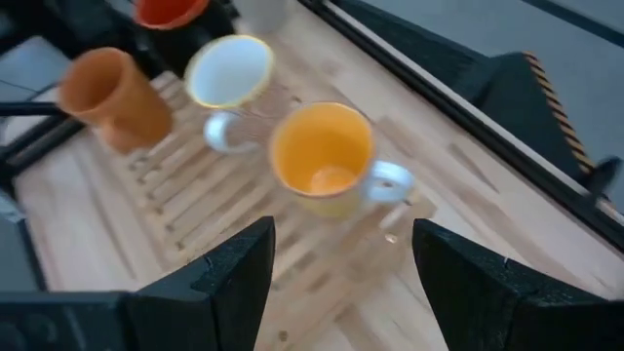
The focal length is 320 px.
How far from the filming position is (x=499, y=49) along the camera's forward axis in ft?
5.278

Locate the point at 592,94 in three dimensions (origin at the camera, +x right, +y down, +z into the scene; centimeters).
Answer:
(124.8, -37.8, 142.2)

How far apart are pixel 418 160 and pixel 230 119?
33.4cm

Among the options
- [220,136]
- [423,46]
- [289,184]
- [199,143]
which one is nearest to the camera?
[289,184]

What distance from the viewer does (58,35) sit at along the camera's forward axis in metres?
0.863

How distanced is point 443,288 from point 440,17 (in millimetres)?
2042

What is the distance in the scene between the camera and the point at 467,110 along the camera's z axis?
0.525 metres

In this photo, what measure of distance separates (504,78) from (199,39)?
1.557 metres

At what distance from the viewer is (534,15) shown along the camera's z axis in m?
1.658

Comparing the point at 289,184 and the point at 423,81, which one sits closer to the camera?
the point at 289,184

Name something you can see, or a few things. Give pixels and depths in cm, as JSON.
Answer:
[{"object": "yellow-orange mug", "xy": [322, 155], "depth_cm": 31.6}]

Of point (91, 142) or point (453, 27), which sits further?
point (453, 27)

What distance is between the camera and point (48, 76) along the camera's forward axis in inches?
31.32

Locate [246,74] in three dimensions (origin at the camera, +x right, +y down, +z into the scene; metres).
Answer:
(-0.072, -0.104, 0.318)

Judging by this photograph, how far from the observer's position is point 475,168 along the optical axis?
49.8cm

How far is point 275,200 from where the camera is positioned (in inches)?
14.11

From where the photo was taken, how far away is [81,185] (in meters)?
0.628

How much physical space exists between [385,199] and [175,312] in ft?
0.866
